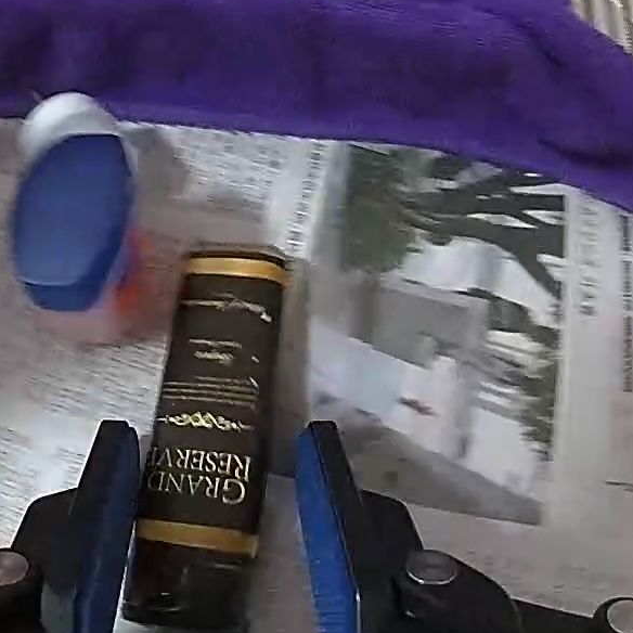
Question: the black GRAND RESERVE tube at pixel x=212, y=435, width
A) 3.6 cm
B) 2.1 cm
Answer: B) 2.1 cm

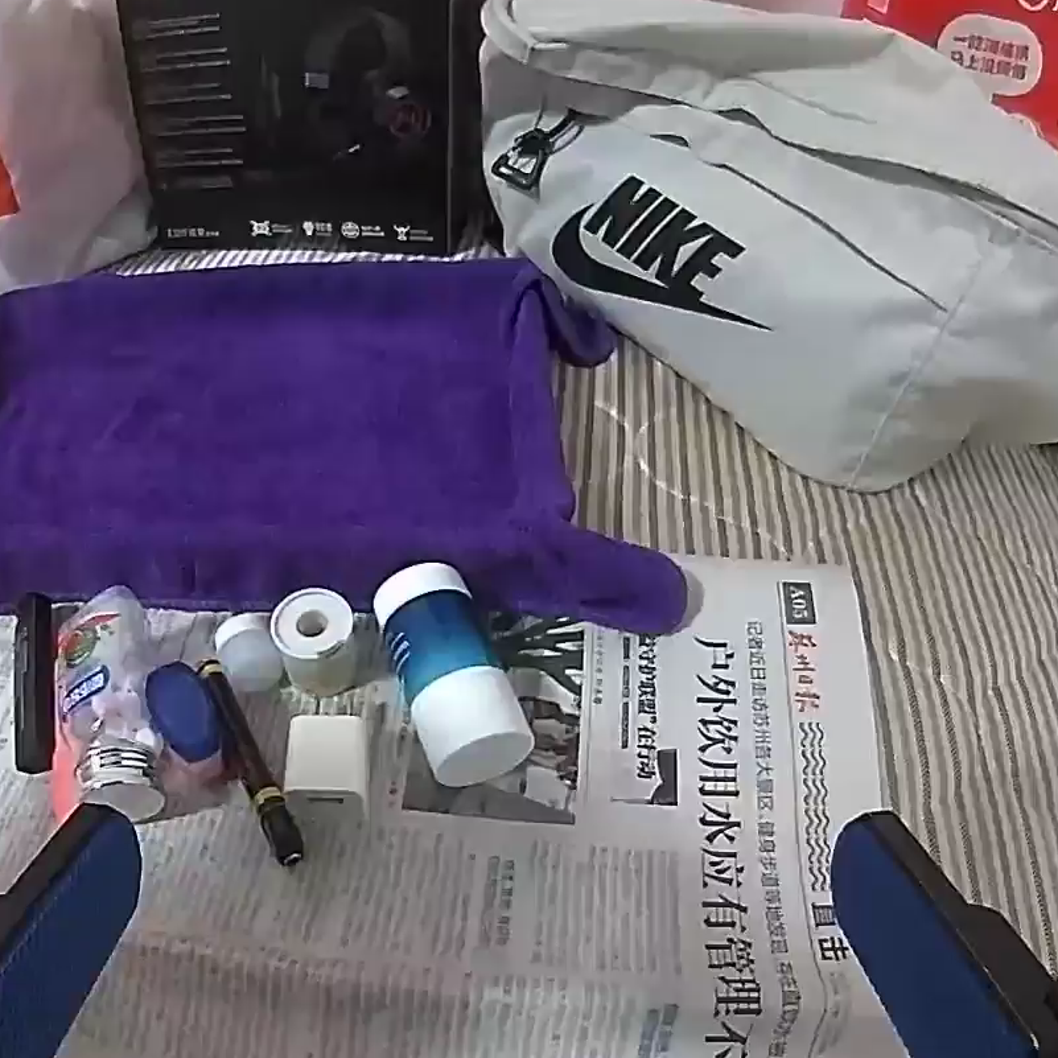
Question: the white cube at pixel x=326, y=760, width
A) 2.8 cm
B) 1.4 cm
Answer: A) 2.8 cm

